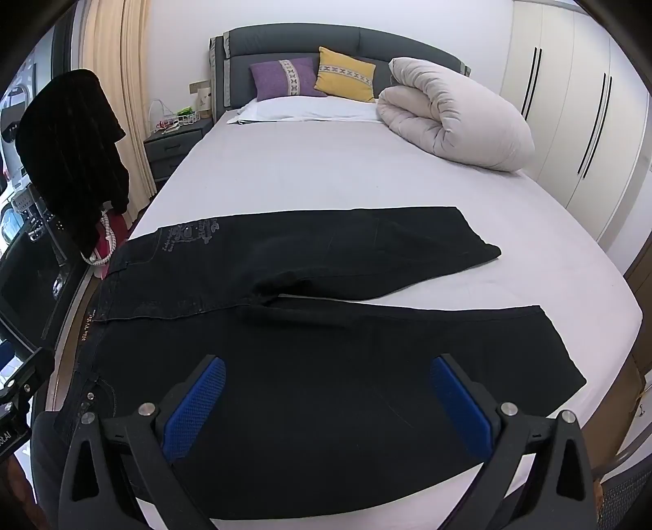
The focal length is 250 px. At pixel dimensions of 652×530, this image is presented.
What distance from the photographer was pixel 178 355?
242 millimetres

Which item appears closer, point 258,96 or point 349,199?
point 349,199

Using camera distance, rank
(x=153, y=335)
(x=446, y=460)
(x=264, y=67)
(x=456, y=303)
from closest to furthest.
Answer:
(x=446, y=460)
(x=153, y=335)
(x=456, y=303)
(x=264, y=67)

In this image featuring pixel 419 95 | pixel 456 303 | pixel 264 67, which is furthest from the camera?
pixel 264 67

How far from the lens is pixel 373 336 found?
0.28 m

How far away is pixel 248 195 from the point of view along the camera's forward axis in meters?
0.52

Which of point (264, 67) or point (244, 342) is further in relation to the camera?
point (264, 67)

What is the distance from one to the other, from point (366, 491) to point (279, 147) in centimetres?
91.3

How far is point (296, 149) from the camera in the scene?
0.77 m

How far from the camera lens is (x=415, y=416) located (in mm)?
220

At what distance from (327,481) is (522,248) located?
620mm

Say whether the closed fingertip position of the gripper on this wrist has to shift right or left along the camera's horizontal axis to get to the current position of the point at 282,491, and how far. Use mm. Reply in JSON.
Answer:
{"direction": "left", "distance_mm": 40}

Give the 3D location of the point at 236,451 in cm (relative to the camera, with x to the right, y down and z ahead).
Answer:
(-8.3, 15.4, 18.3)

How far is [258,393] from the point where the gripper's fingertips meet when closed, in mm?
139

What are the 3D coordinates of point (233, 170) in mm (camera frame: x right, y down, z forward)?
(-260, -307, 622)

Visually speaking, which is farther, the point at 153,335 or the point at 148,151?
the point at 148,151

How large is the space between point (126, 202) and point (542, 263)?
5.841 ft

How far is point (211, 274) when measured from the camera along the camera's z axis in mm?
330

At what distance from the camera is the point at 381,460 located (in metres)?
0.19

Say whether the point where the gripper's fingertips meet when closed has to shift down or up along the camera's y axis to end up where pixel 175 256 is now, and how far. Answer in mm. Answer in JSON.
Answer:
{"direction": "up", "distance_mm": 77}

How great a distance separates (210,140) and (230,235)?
0.80 metres

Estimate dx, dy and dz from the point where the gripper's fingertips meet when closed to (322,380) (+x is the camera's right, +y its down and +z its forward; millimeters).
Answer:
(-6, 63, 113)

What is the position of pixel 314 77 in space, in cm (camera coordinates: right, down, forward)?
(-8.8, -141.7, 134.1)

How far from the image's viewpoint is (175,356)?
240mm

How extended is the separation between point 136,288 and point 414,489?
424 mm

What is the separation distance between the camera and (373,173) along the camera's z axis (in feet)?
2.16

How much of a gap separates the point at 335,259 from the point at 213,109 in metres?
1.97
